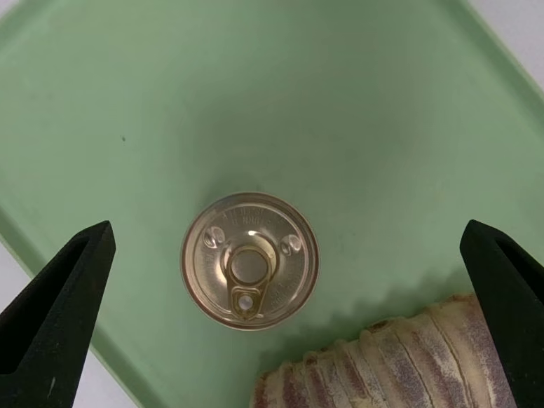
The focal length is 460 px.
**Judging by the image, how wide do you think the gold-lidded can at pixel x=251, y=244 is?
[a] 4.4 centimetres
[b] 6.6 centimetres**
[b]

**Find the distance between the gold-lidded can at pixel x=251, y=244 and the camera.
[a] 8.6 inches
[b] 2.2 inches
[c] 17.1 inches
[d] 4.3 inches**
[a]

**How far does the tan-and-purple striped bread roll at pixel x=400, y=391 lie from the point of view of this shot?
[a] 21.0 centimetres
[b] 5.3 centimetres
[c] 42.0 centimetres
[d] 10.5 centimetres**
[a]

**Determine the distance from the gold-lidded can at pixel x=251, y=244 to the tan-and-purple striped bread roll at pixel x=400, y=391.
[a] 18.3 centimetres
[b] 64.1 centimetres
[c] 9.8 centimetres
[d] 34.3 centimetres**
[c]

